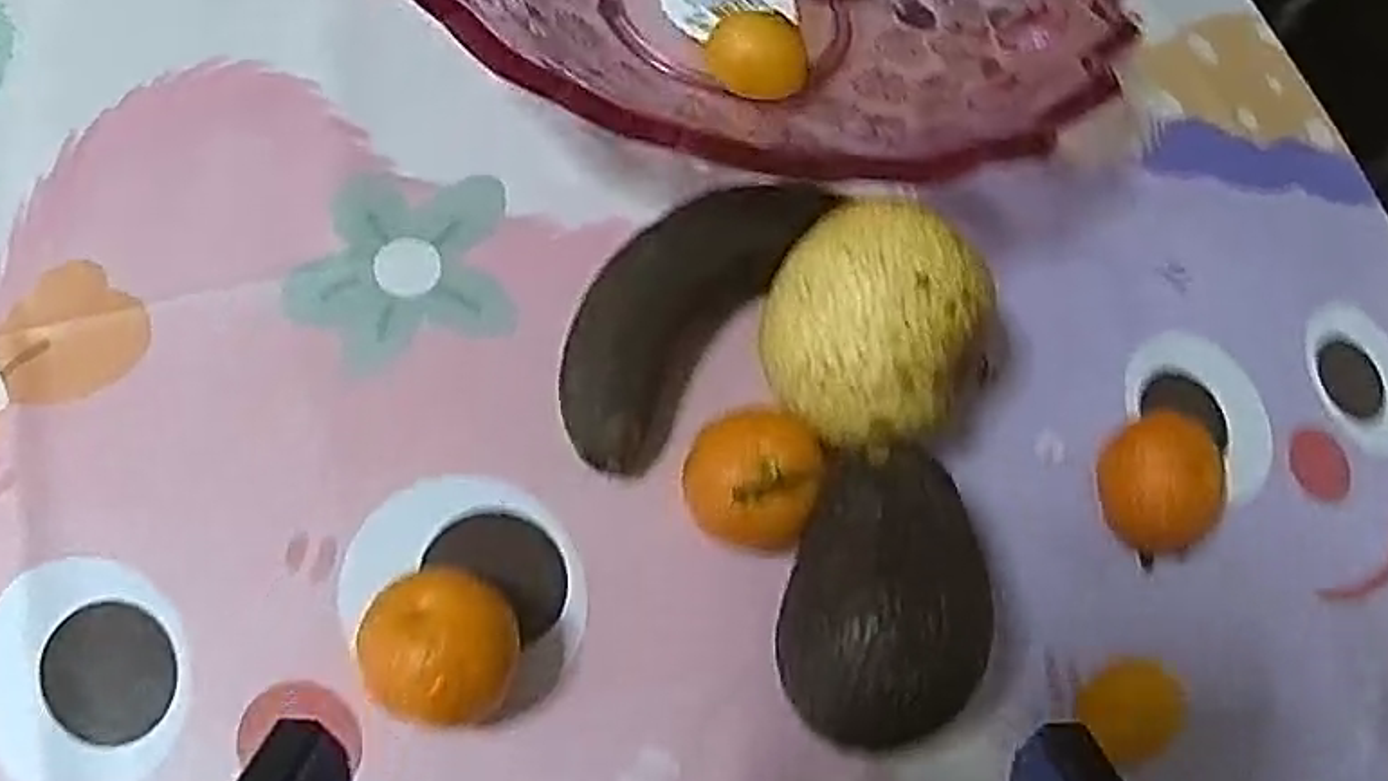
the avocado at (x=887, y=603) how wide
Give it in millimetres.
~54 mm

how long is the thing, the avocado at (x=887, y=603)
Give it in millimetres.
~77 mm

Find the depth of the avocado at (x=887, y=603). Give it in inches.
~10.5 in

